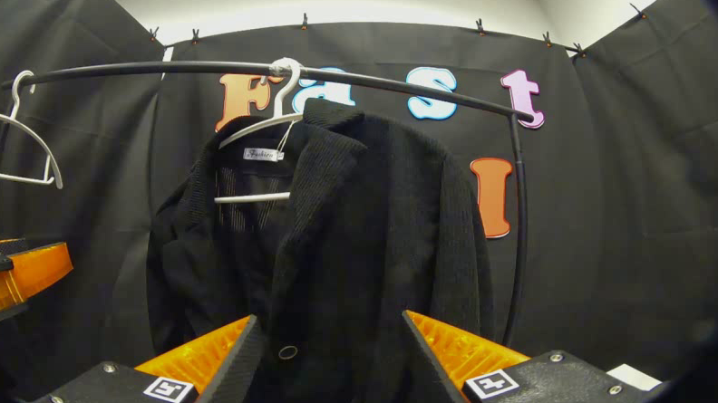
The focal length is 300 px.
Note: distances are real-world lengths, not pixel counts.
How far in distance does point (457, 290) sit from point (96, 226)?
1.217m

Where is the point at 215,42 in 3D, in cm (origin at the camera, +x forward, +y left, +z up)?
(111.5, 69.9, 90.3)

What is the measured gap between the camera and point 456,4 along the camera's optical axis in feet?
4.735

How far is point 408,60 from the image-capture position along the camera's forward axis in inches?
40.74

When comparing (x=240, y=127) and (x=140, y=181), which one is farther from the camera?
(x=140, y=181)

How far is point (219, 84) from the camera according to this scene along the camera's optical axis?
110.9cm

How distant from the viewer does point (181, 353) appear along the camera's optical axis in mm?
87

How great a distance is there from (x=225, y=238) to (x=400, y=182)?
23.9cm

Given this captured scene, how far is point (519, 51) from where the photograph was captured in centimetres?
99.2

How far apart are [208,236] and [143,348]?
1.080m

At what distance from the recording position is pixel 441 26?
1043mm

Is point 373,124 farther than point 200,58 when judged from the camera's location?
No

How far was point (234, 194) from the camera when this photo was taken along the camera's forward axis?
35.9cm

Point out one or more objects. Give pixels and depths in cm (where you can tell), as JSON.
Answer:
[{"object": "black curved metal rail", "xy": [150, 70], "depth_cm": 28.5}, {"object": "white plastic hanger", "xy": [258, 126]}]

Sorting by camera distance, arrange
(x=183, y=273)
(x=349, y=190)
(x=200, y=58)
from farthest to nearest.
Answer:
(x=200, y=58) > (x=183, y=273) > (x=349, y=190)

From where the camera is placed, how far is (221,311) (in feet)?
1.002

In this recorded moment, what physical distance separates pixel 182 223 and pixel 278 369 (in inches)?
9.37

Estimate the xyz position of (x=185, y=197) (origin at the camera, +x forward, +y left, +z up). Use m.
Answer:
(0.327, 0.222, 0.002)
